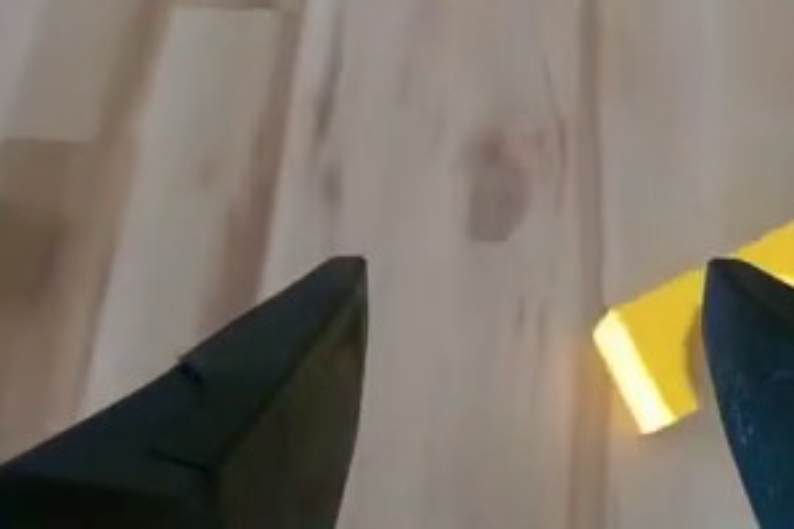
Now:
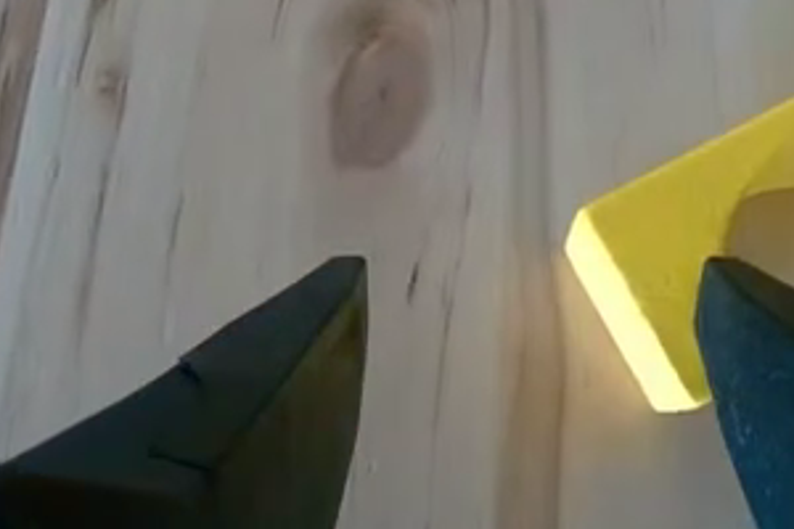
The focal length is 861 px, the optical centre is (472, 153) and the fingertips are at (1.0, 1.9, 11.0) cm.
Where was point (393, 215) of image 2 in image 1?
[506, 273]
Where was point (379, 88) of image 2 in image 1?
[498, 193]
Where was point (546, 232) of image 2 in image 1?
[599, 294]
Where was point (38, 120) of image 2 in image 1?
[284, 208]
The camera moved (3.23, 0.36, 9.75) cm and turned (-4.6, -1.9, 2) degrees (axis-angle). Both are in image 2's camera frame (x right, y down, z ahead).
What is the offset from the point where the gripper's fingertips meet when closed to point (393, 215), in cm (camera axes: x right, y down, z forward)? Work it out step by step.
Same point in image 1: (506, 273)
Lens distortion: small
With the camera's turn undone = (506, 273) rotated by (4.6, 1.9, -2) degrees = (537, 202)
Parallax in x = 537 − 393 = 144 px
Pixels from centre = 537 − 472 = 65 px
Depth = (focal length × move right − pixels from centre × move ahead) / parallax = (861 × 3.23 − 65 × 9.75) / 144 = (2781.03 − 633.75) / 144 = 2147.28 / 144 = 14.9 cm
Right of the camera = (x − centre x) × depth / focal length = (393 − 472) × 14.9 / 861 = -1.4 cm
Down from the camera = (y − centre y) × depth / focal length = (215 − 153) × 14.9 / 861 = 1.1 cm
Offset = (right, down, depth) − fingertips = (-1.4, 1.1, 14.9) − (1.0, 1.9, 11.0) = (-2.4, -0.8, 3.9) cm
If I closed now, would that point be between the fingertips? no
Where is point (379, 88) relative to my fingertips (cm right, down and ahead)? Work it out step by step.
Same point in image 1: (498, 193)
Lens distortion: small
With the camera's turn undone = (498, 193) rotated by (4.6, 1.9, -2) degrees = (527, 122)
Parallax in x = 527 − 379 = 148 px
Pixels from centre = 527 − 472 = 55 px
Depth = (focal length × move right − pixels from centre × move ahead) / parallax = (861 × 3.23 − 55 × 9.75) / 148 = (2781.03 − 536.25) / 148 = 2244.78 / 148 = 15.2 cm
Right of the camera = (x − centre x) × depth / focal length = (379 − 472) × 15.2 / 861 = -1.6 cm
Down from the camera = (y − centre y) × depth / focal length = (88 − 153) × 15.2 / 861 = -1.1 cm
Offset = (right, down, depth) − fingertips = (-1.6, -1.1, 15.2) − (1.0, 1.9, 11.0) = (-2.6, -3.0, 4.2) cm
If I closed now, would that point be between the fingertips? no
